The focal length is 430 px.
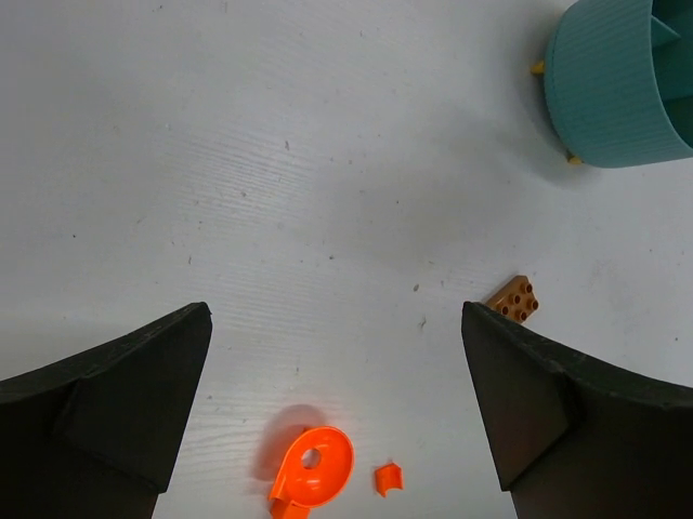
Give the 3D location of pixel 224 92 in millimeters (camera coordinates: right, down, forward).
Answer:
(-69, -96, 233)

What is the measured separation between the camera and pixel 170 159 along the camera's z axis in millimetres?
220

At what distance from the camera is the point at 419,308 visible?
11.95 inches

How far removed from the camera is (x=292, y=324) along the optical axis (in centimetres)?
25.6

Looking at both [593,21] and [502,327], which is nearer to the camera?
[502,327]

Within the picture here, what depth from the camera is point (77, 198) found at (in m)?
0.20

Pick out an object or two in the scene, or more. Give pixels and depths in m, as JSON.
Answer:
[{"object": "brown lego", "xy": [514, 300], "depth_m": 0.340}, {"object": "roundish orange lego", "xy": [315, 468], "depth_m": 0.255}]

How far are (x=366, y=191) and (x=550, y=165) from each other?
0.19m

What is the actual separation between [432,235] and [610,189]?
234 millimetres

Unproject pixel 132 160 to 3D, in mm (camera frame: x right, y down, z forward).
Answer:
(-109, -53, 211)

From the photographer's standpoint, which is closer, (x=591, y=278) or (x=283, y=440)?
(x=283, y=440)

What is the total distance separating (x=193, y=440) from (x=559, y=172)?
35.9cm

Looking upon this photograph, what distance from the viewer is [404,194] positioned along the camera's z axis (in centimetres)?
29.4

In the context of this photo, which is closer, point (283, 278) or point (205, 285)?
point (205, 285)

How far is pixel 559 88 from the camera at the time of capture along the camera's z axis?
0.33m

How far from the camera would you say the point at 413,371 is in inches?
11.89

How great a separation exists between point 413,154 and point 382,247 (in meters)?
0.07

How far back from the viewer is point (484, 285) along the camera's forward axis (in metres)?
0.34
